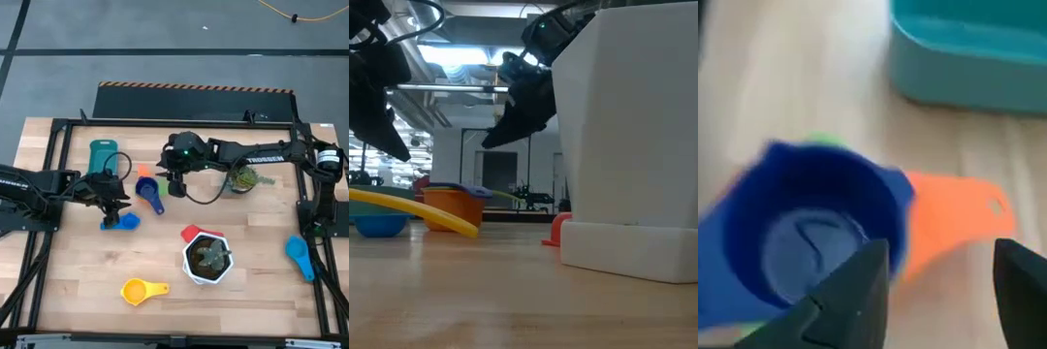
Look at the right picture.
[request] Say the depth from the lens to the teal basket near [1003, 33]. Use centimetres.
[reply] 33.9
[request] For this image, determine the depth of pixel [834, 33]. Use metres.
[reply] 0.322
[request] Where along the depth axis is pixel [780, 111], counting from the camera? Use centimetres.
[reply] 28.0
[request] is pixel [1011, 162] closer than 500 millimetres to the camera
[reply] yes
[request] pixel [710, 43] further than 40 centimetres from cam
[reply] no
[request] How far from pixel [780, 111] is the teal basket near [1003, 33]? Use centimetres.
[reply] 18.6
